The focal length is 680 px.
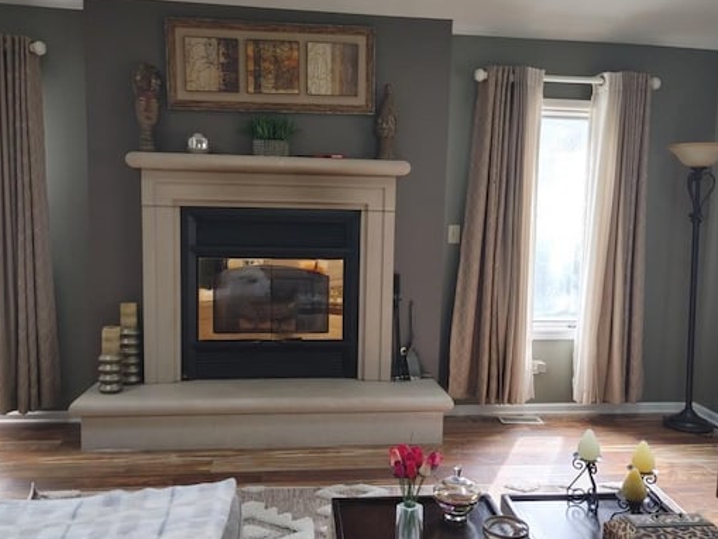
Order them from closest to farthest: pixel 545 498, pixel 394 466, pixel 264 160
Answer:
1. pixel 394 466
2. pixel 545 498
3. pixel 264 160

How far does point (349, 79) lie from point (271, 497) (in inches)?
89.9

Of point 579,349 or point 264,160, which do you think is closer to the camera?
point 264,160

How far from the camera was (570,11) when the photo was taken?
13.0 feet

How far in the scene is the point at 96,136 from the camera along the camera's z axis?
378 centimetres

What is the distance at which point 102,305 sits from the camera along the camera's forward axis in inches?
153

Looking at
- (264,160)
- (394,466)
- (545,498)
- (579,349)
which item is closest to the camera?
(394,466)

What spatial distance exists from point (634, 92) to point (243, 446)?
10.2ft

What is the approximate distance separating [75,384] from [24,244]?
2.89 ft

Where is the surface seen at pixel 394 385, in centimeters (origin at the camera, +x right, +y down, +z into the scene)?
(20, 67, 391)

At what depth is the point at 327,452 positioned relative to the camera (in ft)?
12.0

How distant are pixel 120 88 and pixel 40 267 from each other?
1102 millimetres

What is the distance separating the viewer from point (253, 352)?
399 centimetres

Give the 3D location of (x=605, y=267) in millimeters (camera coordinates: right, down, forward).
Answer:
(1535, -13, 4212)

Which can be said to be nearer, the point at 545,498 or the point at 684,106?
the point at 545,498

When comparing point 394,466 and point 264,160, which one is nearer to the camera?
point 394,466

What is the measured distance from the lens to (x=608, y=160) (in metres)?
4.15

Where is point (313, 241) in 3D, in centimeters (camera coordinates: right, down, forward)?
(-26, -16, 395)

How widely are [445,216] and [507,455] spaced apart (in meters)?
1.43

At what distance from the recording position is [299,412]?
144 inches

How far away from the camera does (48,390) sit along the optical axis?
3936mm

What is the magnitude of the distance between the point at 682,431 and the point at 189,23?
3.75m

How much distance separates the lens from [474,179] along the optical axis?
160 inches
